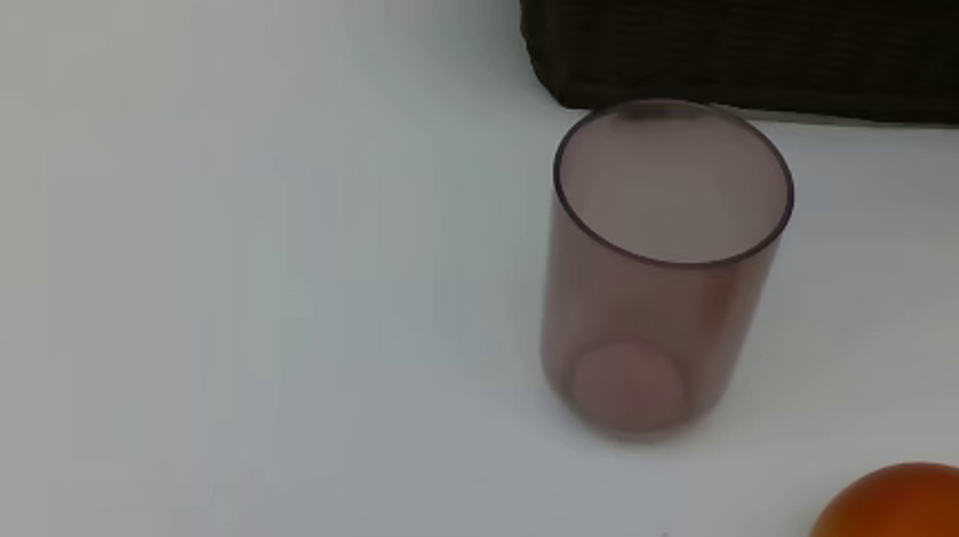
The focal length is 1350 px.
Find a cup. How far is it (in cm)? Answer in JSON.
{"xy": [670, 215], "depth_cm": 44.0}
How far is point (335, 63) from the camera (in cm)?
57.7
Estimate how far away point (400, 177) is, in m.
0.535
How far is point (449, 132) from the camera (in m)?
0.553
